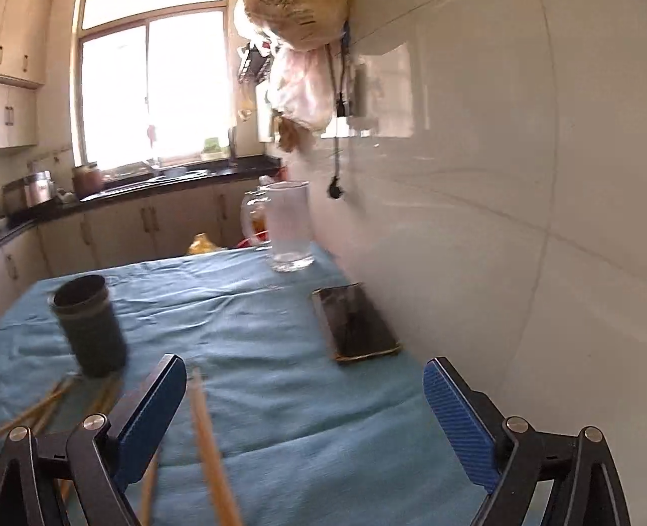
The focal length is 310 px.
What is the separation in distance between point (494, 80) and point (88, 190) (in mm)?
2080

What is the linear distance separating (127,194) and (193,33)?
1310 millimetres

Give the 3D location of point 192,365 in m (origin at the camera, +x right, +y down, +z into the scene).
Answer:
(-0.149, 0.117, 0.316)

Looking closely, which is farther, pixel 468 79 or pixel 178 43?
pixel 178 43

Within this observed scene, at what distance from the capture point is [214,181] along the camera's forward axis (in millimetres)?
1436

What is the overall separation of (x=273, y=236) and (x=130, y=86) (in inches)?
79.19

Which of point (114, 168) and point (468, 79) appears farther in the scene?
point (114, 168)

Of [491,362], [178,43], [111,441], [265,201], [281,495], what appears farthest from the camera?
[178,43]

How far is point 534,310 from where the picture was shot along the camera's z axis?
0.938 ft

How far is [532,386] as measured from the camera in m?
0.287

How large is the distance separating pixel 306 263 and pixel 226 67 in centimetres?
183.7

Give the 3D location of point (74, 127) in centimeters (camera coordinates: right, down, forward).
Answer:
(-171.0, -96.8, 146.3)

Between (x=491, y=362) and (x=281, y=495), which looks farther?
(x=491, y=362)

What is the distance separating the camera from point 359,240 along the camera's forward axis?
28.95 inches

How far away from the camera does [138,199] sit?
1334 millimetres

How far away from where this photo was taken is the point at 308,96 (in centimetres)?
70.6

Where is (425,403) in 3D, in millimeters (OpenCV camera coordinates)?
(99, 133, 261)

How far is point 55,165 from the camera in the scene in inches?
57.61

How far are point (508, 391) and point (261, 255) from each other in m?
0.514

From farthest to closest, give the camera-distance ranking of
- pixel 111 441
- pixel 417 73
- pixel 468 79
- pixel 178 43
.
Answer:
pixel 178 43 > pixel 417 73 > pixel 468 79 > pixel 111 441

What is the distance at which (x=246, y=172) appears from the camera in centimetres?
147.3

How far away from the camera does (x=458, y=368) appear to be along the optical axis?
43.2cm

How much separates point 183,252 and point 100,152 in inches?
44.84
